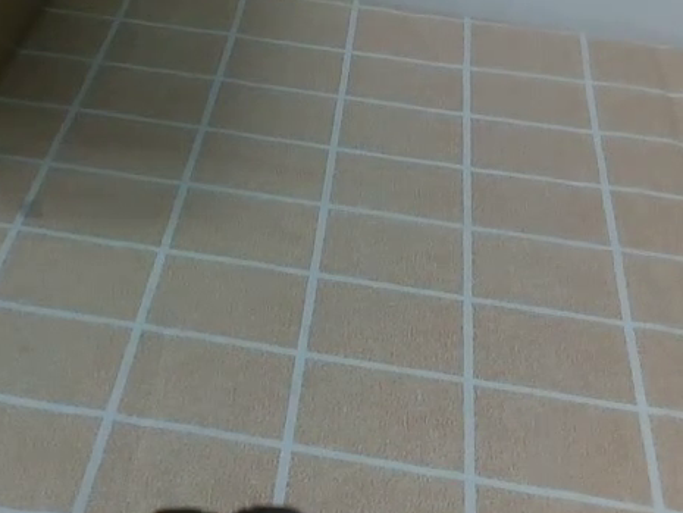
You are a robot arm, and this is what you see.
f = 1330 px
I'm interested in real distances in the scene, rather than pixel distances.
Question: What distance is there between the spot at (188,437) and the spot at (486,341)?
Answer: The straight-line distance between the spot at (188,437) and the spot at (486,341) is 10.1 centimetres.

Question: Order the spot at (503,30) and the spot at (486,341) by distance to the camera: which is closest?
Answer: Between the spot at (503,30) and the spot at (486,341), the one more in the foreground is the spot at (486,341).

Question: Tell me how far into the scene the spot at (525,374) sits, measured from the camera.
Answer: Measured from the camera, the spot at (525,374) is 39.4 centimetres away.

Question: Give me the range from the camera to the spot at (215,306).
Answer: Along the camera's viewing axis, the spot at (215,306) is 39.8 centimetres out.

